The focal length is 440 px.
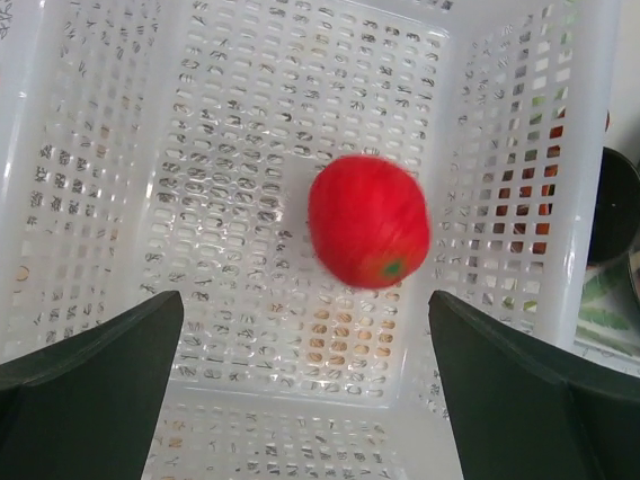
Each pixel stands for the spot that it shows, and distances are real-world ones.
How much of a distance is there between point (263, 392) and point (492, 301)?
0.505ft

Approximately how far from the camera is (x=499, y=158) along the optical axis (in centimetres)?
27.4

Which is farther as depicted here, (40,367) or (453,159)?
(453,159)

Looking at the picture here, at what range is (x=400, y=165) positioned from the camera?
31.2cm

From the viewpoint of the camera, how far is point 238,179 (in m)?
0.286

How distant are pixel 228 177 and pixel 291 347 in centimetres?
11.9

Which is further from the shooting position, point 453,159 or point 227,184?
point 453,159

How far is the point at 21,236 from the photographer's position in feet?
0.600

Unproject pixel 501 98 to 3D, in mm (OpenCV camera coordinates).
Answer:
(112, -87, 274)

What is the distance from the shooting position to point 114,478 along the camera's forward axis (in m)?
0.097

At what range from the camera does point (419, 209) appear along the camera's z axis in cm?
24.6

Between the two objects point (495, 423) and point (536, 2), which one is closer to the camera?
point (495, 423)

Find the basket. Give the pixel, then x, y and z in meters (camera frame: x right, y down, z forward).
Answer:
(94,195), at (-0.120, -0.024, 0.230)

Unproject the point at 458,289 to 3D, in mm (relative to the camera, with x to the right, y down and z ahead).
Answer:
(89, 32, 289)

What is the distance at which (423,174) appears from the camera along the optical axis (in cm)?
31.6

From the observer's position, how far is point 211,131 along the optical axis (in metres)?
0.286

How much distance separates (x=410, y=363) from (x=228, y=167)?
0.592 feet

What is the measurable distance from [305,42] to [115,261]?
0.619 ft
